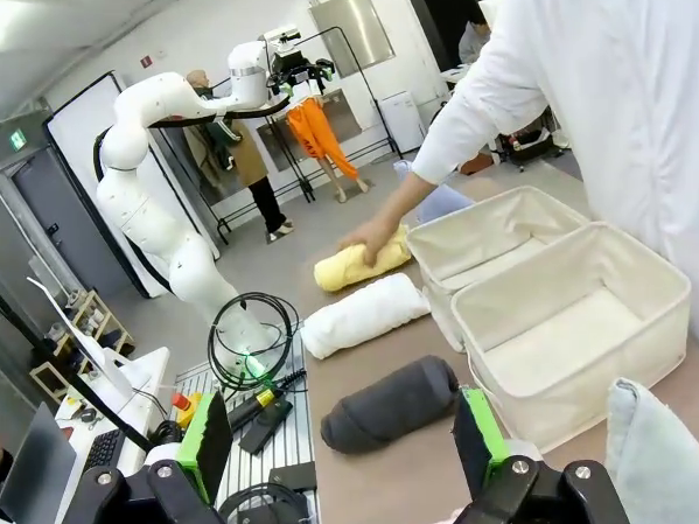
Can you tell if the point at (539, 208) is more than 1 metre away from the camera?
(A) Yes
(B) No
B
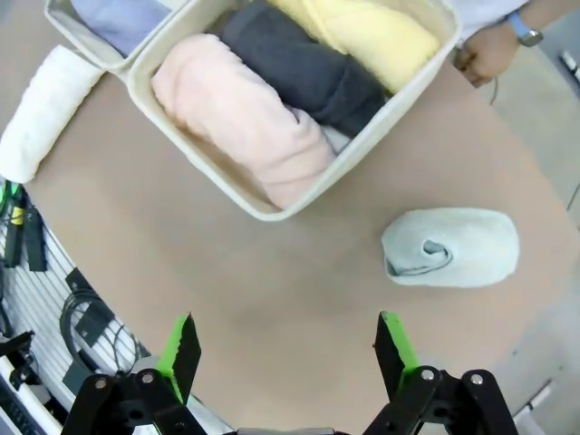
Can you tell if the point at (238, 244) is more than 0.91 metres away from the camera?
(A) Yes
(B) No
B
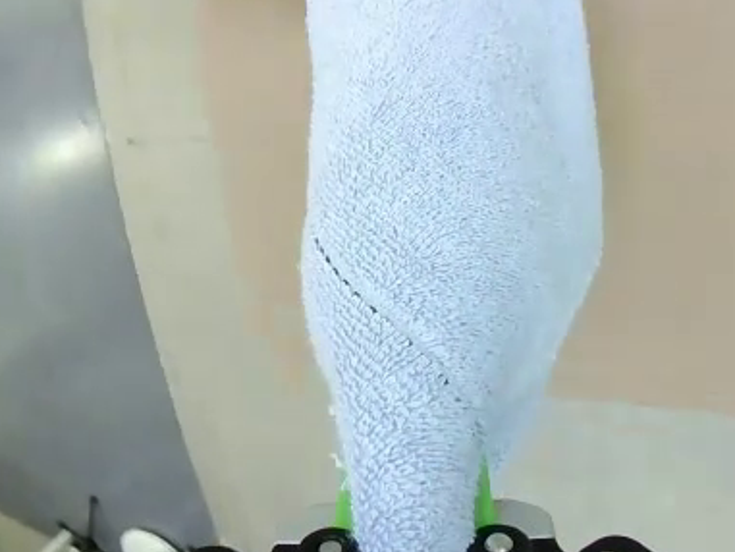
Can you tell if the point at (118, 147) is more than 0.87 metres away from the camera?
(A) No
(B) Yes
B
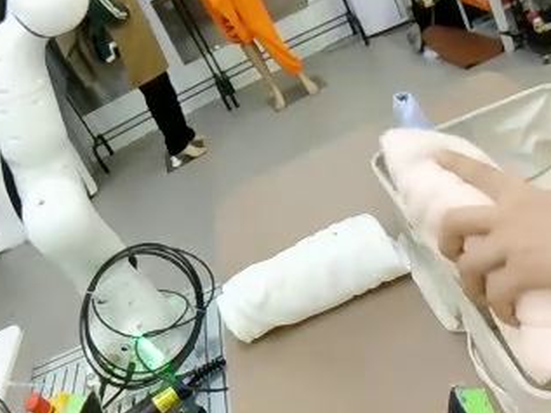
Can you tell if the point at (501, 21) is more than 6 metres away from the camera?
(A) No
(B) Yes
A
